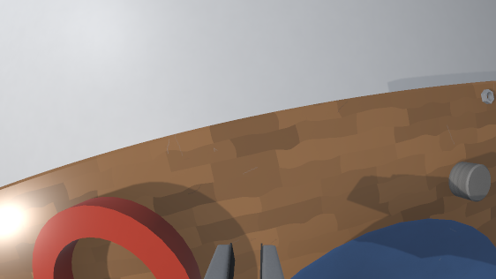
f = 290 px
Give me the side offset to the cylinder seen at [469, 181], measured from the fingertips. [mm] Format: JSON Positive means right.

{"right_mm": 136}

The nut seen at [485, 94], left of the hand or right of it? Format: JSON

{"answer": "right"}

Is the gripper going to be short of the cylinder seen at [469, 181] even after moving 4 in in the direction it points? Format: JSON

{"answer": false}

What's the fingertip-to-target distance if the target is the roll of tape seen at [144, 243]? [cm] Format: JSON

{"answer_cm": 5.9}

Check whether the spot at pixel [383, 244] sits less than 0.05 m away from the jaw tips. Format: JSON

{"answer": false}

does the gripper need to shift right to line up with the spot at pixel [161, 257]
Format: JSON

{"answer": false}

